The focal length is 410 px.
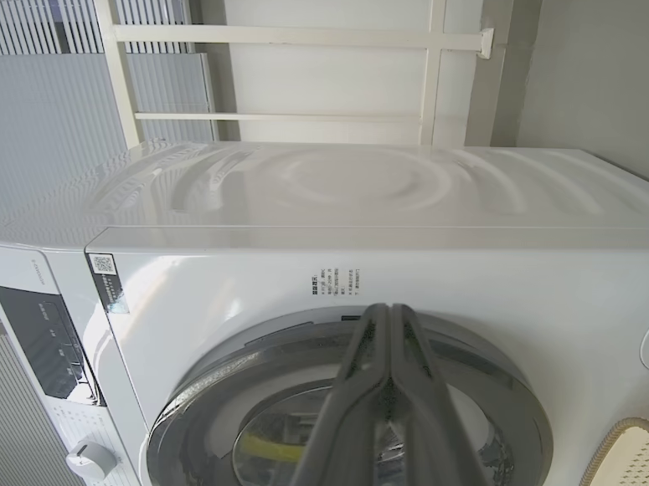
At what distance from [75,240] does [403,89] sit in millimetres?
914

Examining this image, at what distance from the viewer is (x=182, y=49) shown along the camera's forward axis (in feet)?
3.59

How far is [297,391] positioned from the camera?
43.6 cm

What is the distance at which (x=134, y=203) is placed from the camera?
48.8cm

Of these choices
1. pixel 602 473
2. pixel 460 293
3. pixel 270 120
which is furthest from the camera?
pixel 270 120

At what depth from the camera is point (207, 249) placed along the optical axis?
388mm

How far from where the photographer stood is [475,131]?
108.0 cm

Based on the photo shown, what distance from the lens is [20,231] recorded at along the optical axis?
0.43 metres

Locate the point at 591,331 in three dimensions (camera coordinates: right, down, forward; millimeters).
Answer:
(277, 93, 388)

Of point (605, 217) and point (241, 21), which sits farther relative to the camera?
point (241, 21)

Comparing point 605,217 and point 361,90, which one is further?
point 361,90

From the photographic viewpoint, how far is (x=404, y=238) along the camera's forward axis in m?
0.38

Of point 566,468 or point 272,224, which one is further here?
point 566,468

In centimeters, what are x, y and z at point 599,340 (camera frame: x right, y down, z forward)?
(28.9, 10.4, 39.2)

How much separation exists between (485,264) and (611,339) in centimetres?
17.4

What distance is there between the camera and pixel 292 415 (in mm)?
478

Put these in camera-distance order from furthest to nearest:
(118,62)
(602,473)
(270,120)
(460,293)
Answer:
(270,120) > (118,62) > (602,473) > (460,293)

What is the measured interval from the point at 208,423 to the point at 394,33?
0.94 m

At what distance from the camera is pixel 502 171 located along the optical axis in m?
0.56

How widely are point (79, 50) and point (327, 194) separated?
38.23 inches

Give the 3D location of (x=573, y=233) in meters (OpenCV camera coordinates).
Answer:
(0.247, -0.009, 0.376)

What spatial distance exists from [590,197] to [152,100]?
3.584ft

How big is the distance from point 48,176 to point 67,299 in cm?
100.4
